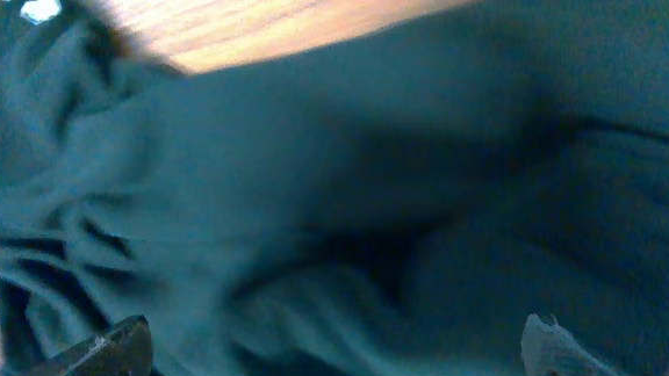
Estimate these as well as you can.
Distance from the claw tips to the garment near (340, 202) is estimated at 10.6 centimetres.
